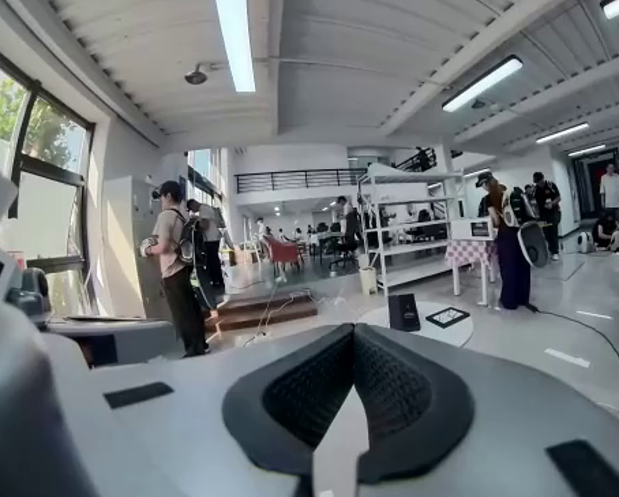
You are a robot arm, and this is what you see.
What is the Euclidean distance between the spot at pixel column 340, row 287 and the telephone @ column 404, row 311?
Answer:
2.58 m
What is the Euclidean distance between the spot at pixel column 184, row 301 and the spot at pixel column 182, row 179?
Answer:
2.98 m
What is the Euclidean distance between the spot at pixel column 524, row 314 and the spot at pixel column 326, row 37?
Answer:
3.31 m
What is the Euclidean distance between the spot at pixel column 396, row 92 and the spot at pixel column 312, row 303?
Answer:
3.14 m
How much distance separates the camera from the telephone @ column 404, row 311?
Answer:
0.76 m
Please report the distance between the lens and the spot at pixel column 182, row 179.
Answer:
3.79 m
